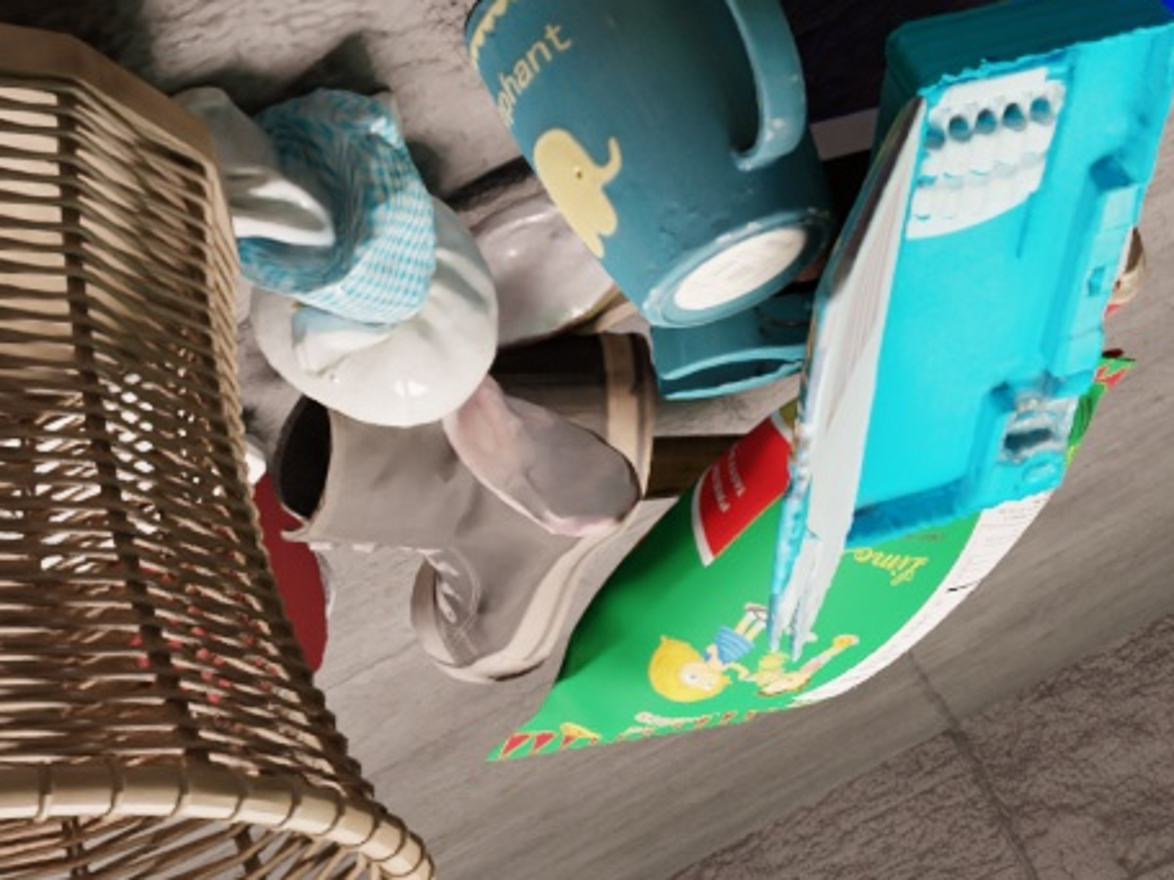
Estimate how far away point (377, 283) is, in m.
0.67
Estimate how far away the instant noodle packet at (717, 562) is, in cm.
97.0
